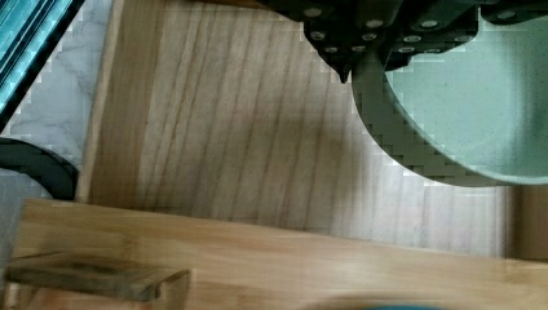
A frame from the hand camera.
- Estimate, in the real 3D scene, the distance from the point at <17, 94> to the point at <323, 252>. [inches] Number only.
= 13.6
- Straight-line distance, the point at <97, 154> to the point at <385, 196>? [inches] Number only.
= 9.1
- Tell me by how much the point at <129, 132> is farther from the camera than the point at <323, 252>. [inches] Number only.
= 3.0
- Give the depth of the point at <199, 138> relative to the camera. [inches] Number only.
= 13.9
